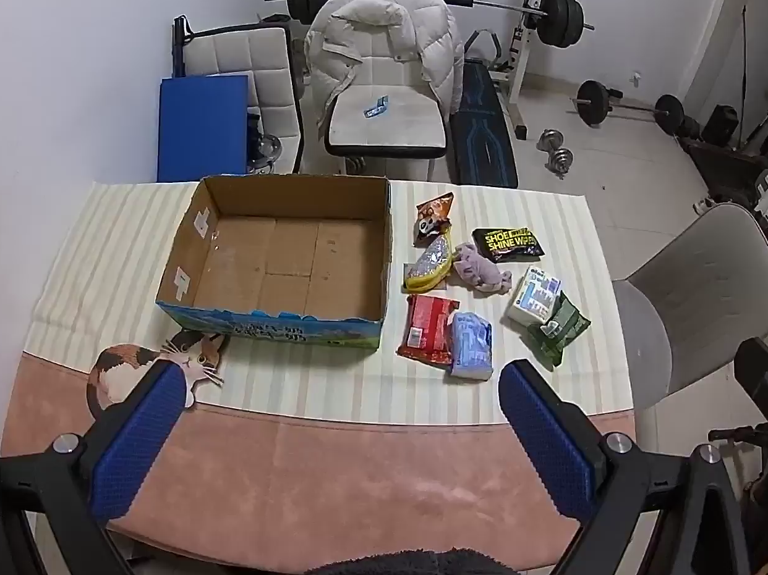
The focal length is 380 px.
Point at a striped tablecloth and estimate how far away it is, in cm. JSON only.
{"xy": [307, 385], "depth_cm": 53.6}
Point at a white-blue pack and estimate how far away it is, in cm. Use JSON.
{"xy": [533, 296], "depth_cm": 54.9}
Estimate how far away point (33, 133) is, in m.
0.571
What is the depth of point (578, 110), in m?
1.994
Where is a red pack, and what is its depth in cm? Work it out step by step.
Pixel: (426, 328)
Edges: (422, 362), (436, 296)
Size in pixels = √((436 - 422)² + (362 - 296)²) = 67 px
Actual size ≈ 10.5 cm
Depth = focal length · actual size / size in pixels = 380 · 10.5 / 67 = 59.6 cm
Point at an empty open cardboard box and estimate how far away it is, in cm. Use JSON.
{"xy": [276, 261], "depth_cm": 64.9}
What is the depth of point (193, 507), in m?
0.427
